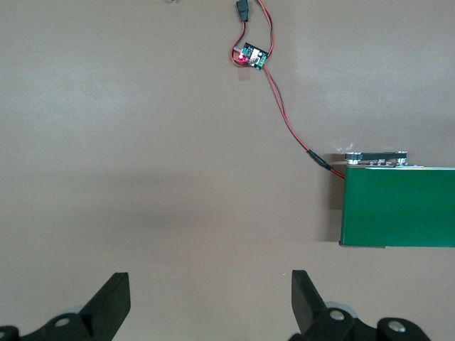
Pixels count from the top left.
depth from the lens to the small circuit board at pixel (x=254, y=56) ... 0.52 metres
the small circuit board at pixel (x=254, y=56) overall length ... 0.05 metres
